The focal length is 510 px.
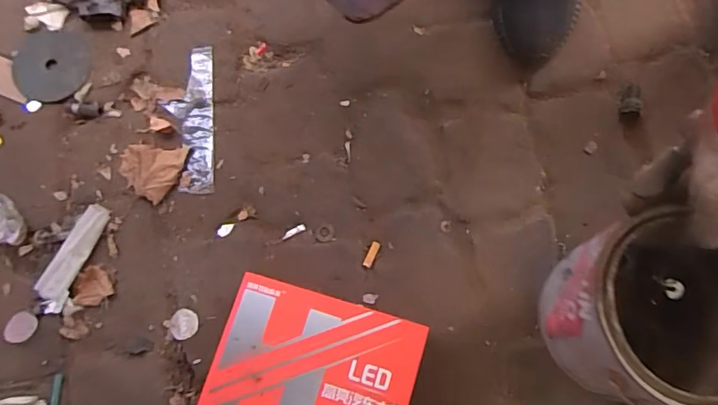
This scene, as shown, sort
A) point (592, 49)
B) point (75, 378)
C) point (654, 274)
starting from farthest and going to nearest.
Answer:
point (592, 49) → point (75, 378) → point (654, 274)

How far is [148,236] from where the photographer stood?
2.061 ft

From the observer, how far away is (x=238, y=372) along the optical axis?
534 millimetres

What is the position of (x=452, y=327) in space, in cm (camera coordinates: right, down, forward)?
(10.9, 14.5, 58.8)

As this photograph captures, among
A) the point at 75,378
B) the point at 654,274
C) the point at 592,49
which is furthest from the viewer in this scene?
the point at 592,49

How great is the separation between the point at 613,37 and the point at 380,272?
1.424 feet

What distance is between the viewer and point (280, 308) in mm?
550

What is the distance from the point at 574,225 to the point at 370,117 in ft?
0.941

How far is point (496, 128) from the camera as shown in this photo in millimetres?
649

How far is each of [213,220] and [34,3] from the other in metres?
0.393

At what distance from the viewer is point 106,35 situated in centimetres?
70.2

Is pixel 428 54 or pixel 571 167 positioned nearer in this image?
pixel 571 167

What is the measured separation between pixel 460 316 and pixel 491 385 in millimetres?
83

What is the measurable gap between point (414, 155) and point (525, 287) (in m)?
0.210

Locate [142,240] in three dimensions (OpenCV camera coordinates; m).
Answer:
(-0.257, 0.045, 0.629)

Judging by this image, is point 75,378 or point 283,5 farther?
point 283,5

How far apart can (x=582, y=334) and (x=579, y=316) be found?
1.6 centimetres

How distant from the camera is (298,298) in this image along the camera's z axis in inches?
21.68

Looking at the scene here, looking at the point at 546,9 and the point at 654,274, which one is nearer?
the point at 654,274

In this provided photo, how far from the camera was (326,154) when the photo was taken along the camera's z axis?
651mm

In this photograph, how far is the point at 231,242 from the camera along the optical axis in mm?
630

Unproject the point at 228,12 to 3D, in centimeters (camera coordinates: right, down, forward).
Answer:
(-17.4, -25.4, 70.8)

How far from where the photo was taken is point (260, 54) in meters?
0.694
